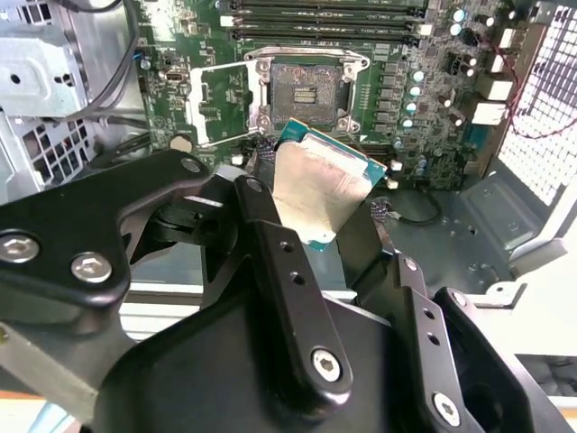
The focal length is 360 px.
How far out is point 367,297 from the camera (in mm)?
121

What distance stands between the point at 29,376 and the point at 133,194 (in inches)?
1.57

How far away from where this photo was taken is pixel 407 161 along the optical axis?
1.124 feet

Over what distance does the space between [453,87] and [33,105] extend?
318 mm

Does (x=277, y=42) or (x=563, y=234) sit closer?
(x=563, y=234)

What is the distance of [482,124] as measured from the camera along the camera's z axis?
12.20 inches

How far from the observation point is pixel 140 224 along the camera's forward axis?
3.42 inches

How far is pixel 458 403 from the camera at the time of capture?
6.9 cm

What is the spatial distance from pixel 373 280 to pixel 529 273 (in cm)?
16.1

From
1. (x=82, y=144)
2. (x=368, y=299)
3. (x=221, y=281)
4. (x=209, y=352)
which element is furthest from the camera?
(x=82, y=144)

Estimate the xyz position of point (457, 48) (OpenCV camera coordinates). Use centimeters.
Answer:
(13.6, -13.3, 28.3)

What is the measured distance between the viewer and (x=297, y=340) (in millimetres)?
63

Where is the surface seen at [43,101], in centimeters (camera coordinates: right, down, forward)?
(-16.0, -7.5, 23.3)

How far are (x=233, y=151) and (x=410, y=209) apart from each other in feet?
0.566

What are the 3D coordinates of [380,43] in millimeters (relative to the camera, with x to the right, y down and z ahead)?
(75, -136, 283)

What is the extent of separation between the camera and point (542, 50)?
249 millimetres

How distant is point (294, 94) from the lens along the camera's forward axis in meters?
0.305

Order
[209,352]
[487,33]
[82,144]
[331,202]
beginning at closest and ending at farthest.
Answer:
[209,352], [331,202], [487,33], [82,144]

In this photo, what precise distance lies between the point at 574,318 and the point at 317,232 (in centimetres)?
21.6

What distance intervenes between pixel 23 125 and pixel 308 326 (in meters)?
0.285

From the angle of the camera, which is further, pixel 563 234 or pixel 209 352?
pixel 563 234

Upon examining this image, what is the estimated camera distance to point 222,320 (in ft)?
0.224

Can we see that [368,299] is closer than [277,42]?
Yes
